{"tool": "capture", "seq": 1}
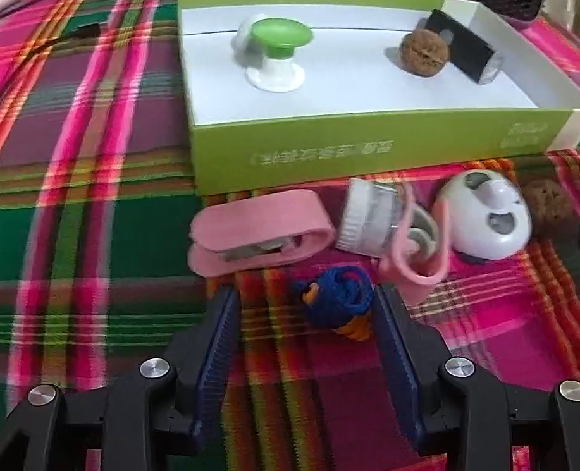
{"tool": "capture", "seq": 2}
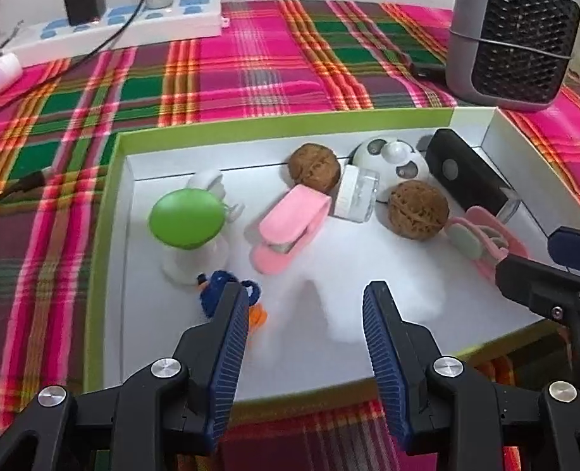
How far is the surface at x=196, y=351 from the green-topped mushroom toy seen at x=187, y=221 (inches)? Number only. 3.2
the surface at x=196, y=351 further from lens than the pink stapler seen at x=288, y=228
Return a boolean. False
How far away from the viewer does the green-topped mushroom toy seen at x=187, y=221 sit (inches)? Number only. 6.3
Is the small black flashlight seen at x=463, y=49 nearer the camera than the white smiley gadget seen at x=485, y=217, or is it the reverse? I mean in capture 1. white smiley gadget
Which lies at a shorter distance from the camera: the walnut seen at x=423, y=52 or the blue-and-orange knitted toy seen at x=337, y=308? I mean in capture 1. blue-and-orange knitted toy
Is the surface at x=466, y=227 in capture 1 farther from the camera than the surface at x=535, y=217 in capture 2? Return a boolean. False
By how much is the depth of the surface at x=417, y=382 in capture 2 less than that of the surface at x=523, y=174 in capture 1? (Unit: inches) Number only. 4.1
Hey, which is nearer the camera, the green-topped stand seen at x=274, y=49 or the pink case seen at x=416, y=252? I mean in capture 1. pink case
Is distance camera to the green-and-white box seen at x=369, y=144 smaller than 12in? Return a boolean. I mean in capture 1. True
